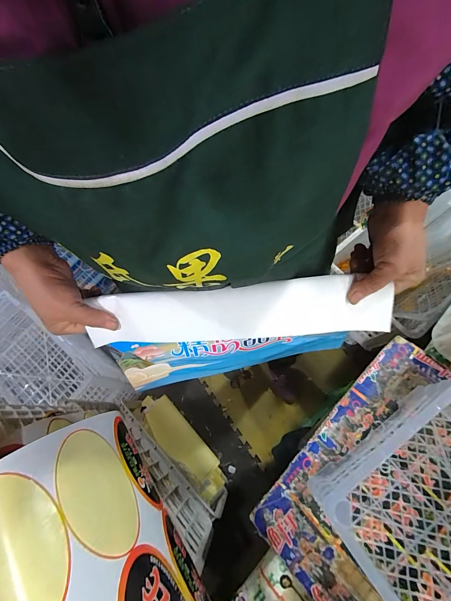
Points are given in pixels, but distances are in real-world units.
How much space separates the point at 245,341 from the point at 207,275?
10.62 inches

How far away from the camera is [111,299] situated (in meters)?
0.34

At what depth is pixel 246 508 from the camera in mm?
1103

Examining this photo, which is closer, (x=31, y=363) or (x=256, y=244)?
(x=256, y=244)

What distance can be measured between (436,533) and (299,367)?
2.833 ft

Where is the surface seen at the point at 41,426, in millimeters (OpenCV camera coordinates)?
(-267, 183, 405)

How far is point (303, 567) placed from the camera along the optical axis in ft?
1.46

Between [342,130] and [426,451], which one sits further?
[426,451]

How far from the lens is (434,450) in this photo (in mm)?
480

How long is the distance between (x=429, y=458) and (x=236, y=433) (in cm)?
84.0

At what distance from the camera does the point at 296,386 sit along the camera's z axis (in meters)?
1.26

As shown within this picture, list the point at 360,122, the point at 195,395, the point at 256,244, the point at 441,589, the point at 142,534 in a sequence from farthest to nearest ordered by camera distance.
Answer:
1. the point at 195,395
2. the point at 441,589
3. the point at 142,534
4. the point at 256,244
5. the point at 360,122

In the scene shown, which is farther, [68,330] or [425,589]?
[425,589]

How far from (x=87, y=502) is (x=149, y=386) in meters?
0.21

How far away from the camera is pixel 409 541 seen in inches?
17.19

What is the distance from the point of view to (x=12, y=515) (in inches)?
11.11

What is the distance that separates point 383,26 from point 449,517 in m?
0.62

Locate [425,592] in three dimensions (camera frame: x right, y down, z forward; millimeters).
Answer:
(286, 417, 412)

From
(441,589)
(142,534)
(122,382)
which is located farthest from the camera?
(122,382)

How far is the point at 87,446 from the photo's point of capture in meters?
0.35

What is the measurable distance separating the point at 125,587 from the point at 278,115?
43.0 centimetres

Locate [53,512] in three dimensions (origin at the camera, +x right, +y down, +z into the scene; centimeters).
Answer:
(-17.9, 22.1, 29.3)

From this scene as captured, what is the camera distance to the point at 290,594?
443mm
